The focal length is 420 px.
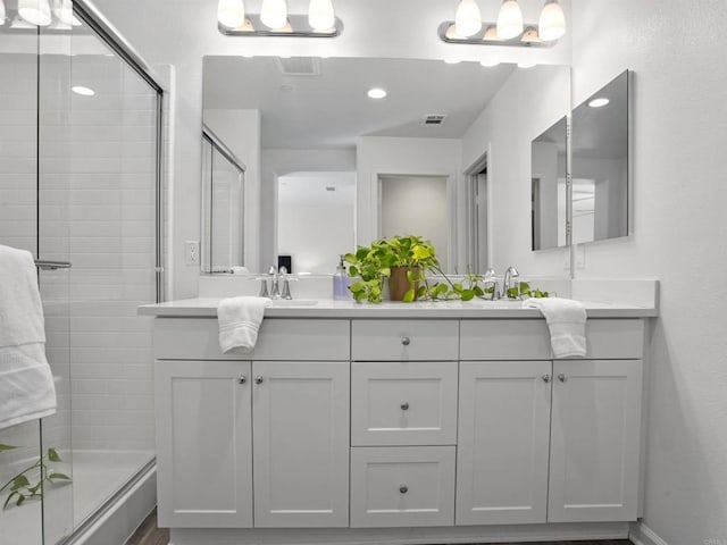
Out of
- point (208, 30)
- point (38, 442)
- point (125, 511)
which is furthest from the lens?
point (208, 30)

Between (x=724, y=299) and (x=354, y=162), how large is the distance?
4.58 feet

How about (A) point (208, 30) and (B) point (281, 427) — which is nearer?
(B) point (281, 427)

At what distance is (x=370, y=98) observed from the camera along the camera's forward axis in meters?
1.88

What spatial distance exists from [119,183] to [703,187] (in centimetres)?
204

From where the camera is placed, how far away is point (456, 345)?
137cm

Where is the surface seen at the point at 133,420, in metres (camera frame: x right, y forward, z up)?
(-0.96, 1.74, -0.62)

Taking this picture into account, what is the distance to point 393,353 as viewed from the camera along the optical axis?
4.46 feet

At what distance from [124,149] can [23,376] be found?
1.06 meters

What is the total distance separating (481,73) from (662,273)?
1.14m

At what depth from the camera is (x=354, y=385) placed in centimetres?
135

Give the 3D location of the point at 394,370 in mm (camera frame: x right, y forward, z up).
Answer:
(102, 1358, -321)

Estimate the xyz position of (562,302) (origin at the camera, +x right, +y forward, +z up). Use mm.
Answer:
(663, 1386, -100)

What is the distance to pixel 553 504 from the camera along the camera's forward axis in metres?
1.39

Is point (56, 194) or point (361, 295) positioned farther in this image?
point (361, 295)

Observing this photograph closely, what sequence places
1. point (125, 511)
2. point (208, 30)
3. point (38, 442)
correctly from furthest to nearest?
point (208, 30)
point (125, 511)
point (38, 442)

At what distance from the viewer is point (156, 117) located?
1.80 m

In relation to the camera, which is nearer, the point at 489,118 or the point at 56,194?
the point at 56,194

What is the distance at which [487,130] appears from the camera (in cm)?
189

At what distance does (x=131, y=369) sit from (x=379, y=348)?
44.1 inches

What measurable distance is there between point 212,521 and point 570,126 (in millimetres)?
2117

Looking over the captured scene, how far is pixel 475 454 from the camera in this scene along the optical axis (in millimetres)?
1373

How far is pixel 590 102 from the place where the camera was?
68.6 inches
